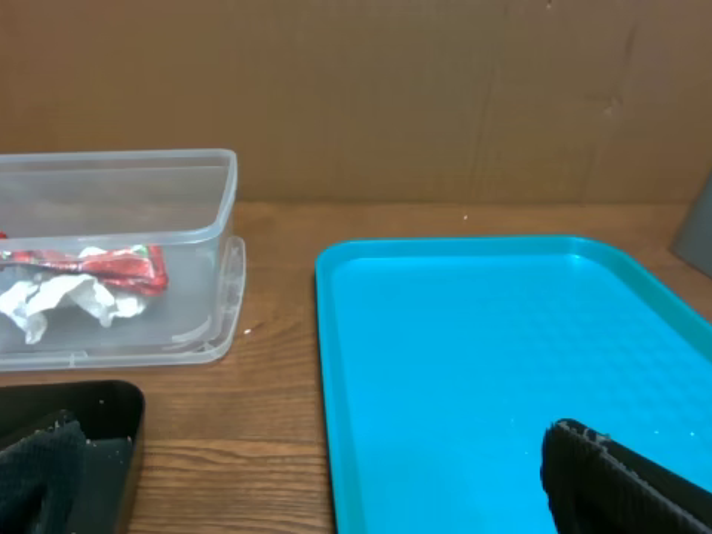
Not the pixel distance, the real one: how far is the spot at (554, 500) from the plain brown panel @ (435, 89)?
20.7 inches
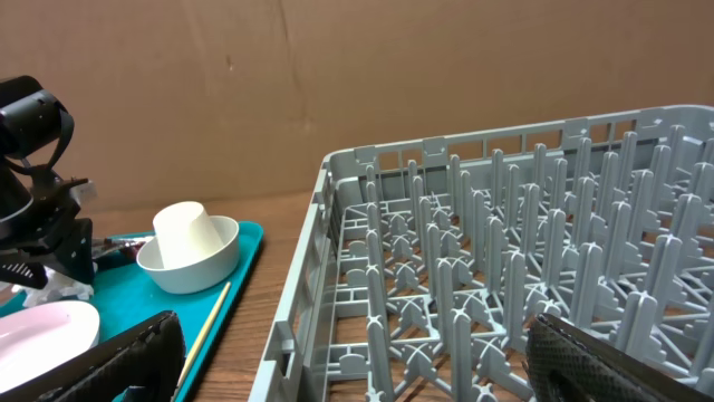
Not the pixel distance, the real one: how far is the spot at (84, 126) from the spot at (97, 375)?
29.1 inches
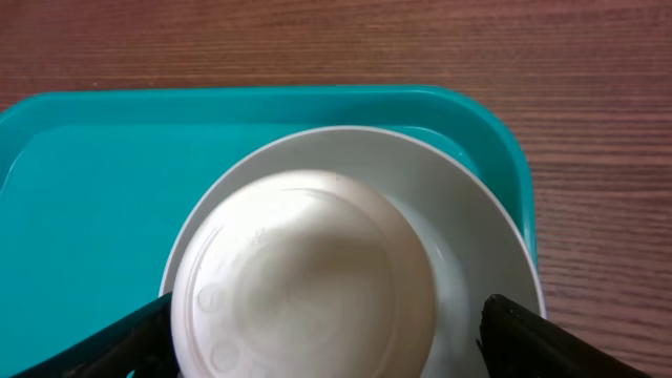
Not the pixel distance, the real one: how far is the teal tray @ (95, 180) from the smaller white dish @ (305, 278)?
6.9 inches
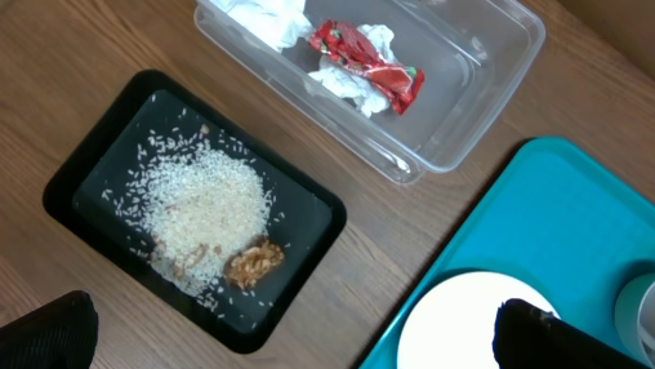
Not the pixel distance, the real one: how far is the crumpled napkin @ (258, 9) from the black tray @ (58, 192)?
11.4 inches
